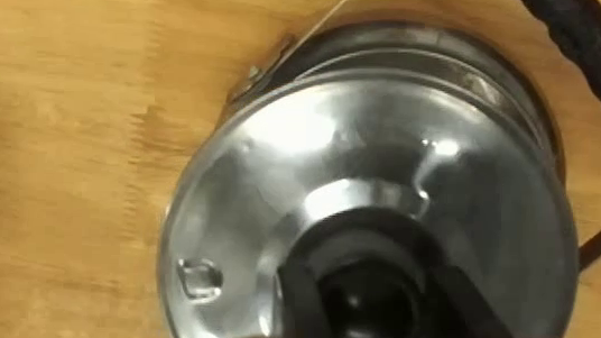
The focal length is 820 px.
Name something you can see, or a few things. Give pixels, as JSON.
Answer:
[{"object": "kettle", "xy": [514, 79]}]

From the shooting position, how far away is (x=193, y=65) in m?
0.311

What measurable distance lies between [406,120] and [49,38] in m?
0.177

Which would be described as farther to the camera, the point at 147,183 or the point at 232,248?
the point at 147,183

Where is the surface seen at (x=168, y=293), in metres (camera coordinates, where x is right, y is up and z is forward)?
(-0.032, -0.030, 0.198)

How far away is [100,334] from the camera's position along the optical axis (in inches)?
13.63

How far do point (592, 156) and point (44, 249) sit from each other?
219 millimetres

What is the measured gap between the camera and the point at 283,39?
306mm

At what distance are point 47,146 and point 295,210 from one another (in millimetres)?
169

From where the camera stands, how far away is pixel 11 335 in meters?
0.349

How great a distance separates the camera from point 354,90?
0.603ft

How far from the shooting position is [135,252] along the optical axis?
0.334 metres

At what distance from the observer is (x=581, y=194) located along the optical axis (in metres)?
0.321

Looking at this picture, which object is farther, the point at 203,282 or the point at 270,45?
the point at 270,45

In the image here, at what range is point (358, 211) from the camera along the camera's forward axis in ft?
0.607

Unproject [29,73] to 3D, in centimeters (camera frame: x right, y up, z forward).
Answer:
(-10.5, 3.7, 31.5)

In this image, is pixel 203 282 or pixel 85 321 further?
pixel 85 321

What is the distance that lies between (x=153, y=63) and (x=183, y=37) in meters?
0.015
